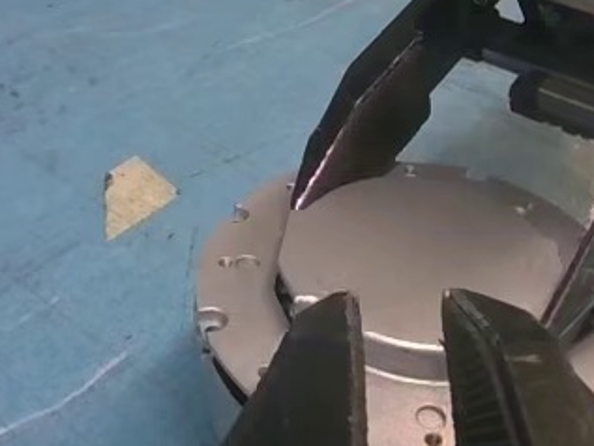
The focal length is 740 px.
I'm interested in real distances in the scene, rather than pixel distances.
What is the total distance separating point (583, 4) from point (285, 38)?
0.155 metres

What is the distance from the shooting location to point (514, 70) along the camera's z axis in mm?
179

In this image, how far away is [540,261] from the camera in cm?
15.1

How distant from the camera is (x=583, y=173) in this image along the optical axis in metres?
0.248

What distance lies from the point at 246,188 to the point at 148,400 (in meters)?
0.080

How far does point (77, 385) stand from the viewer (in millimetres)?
178

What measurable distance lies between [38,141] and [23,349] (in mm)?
85

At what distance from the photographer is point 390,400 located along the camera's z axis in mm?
129

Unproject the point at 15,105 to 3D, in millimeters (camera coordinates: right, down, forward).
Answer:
(-97, -40, 258)

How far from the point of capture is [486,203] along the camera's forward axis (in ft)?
0.543

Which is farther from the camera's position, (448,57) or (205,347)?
(448,57)

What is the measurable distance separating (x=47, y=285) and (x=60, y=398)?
3.7cm

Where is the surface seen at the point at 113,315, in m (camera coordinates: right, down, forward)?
(-0.048, 0.025, 0.193)

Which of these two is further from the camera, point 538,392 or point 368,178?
point 368,178

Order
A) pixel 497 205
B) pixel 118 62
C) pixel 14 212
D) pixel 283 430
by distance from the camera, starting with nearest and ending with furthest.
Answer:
pixel 283 430 < pixel 497 205 < pixel 14 212 < pixel 118 62

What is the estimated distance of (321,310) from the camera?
0.091 meters

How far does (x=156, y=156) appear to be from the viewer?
24.2 cm

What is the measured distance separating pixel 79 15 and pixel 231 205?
0.422 ft

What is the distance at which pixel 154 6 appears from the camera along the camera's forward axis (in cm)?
31.2

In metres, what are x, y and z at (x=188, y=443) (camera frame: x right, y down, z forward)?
(-0.025, 0.051, 0.168)

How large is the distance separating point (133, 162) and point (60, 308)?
6.2 cm

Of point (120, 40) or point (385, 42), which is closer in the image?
point (385, 42)

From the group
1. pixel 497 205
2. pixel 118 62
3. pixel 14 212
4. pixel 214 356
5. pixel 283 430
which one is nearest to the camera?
pixel 283 430
